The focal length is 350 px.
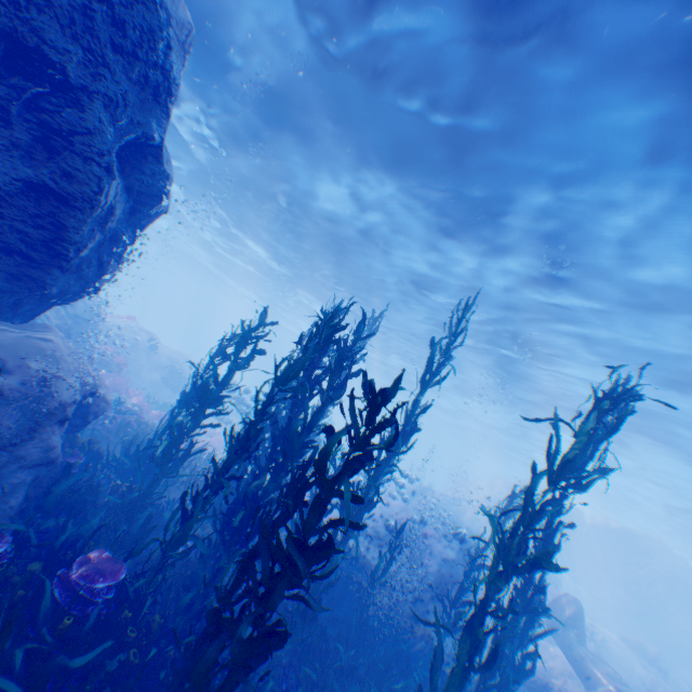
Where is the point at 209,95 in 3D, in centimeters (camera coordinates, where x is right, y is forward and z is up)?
(-520, 1316, 952)

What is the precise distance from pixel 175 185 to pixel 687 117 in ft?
85.2

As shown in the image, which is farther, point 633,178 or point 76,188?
point 633,178

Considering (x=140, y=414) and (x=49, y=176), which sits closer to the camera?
(x=49, y=176)

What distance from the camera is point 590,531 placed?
29.0 m

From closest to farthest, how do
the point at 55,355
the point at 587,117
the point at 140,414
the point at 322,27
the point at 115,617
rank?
the point at 115,617
the point at 55,355
the point at 587,117
the point at 322,27
the point at 140,414

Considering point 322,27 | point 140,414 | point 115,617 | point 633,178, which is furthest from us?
point 140,414

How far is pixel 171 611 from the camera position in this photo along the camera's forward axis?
19.4ft

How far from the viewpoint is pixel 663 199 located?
25.5 feet

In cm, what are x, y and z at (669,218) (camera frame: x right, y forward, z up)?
(757, 809, 297)

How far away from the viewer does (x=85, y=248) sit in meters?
6.82

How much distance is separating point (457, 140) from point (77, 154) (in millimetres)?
8529

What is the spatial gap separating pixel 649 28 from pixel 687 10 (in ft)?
1.48

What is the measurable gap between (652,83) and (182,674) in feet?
38.7

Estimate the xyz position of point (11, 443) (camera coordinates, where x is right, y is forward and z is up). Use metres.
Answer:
(-5.52, 5.71, -1.62)

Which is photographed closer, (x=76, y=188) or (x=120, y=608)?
(x=120, y=608)

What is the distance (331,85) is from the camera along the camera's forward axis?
32.2 ft

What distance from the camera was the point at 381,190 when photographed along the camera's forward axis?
1272 centimetres

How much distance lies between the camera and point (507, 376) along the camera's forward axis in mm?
22375

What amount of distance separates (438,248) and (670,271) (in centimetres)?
712

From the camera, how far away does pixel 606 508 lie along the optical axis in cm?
4500

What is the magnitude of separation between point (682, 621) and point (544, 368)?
2441 cm

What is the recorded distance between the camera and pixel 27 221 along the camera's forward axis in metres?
5.99
